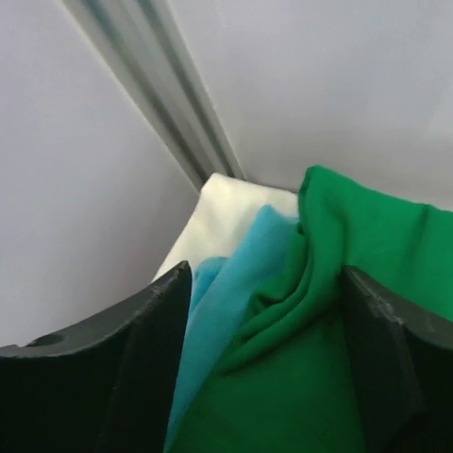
Input: how far is the green cloth seen at (277,394) off the gripper centerline, left or right? (Unit: m) Tell me briefly.
Output: Maybe 0.003 m right.
Input: Need depth of the green cloth seen at (277,394) from the camera. (Unit: m) Answer in a sentence.
Output: The green cloth seen at (277,394) sits about 0.123 m away.
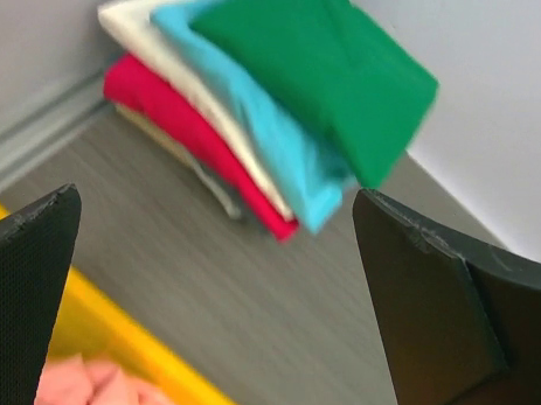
Input: how far is the green cloth seen at (312,47) off the gripper centerline, left or right? (Unit: m) Tell me briefly.
Output: Maybe 0.075 m right.
Input: Need depth of the green cloth seen at (312,47) from the camera. (Unit: m) Answer in a sentence.
Output: The green cloth seen at (312,47) sits about 0.392 m away.
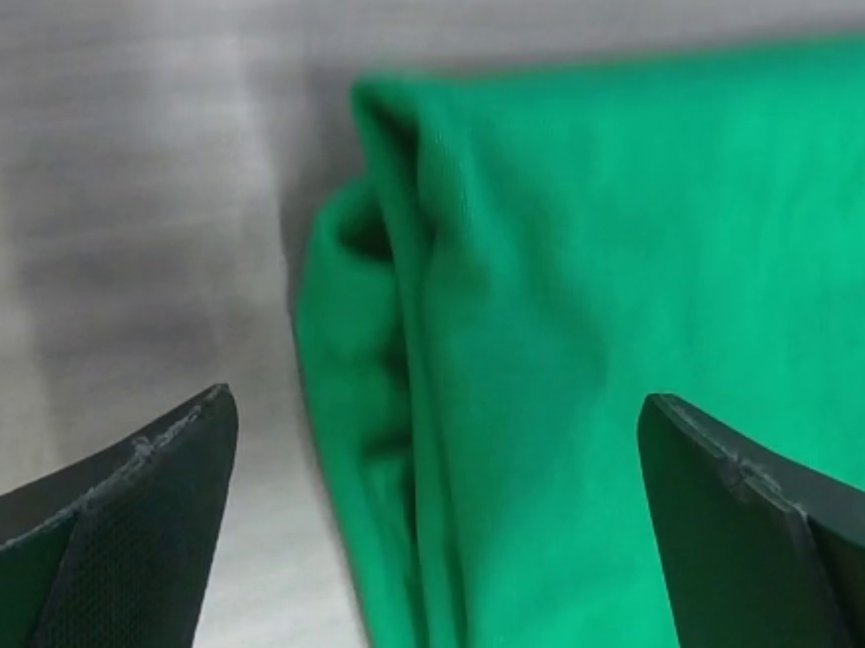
Input: how far is the green cloth seen at (780,235) off the gripper centerline, left or right? (Unit: m) Tell me briefly.
Output: Maybe 0.089 m right.
Input: Need depth of the green cloth seen at (780,235) from the camera. (Unit: m) Answer in a sentence.
Output: The green cloth seen at (780,235) sits about 0.207 m away.
